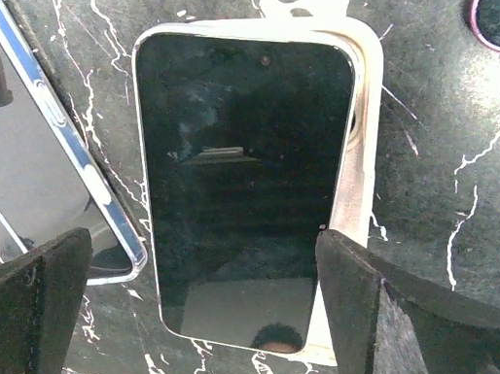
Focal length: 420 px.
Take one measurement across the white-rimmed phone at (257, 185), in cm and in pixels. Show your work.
Physical size ≈ 7.0 cm
Edge pixels: (145, 171), (336, 195)
Size in the image = √((336 − 145)² + (195 − 171)²) = 193 px
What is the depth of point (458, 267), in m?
0.160
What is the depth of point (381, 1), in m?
0.124
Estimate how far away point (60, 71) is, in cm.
17.7
